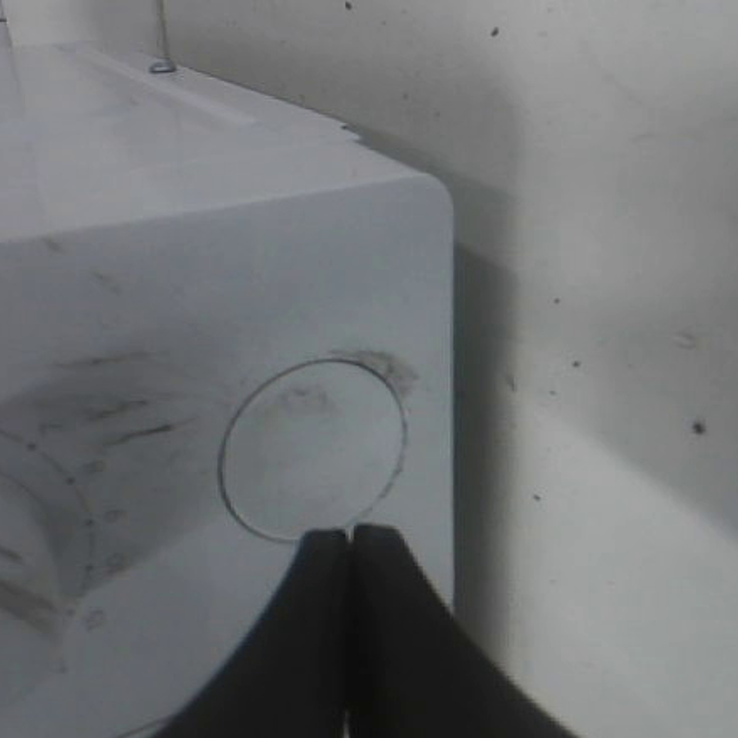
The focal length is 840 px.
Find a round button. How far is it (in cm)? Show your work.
Position in the image: (312, 449)
Edges: (220, 476), (406, 418)
Apparent span = √((406 - 220)² + (476 - 418)²) = 195 px
Physical span ≈ 3.6 cm
Distance = focal length · physical span / apparent span = 840 · 3.6 / 195 = 15.5 cm
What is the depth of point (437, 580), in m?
0.174
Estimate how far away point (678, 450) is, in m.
0.131
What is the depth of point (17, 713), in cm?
14.1
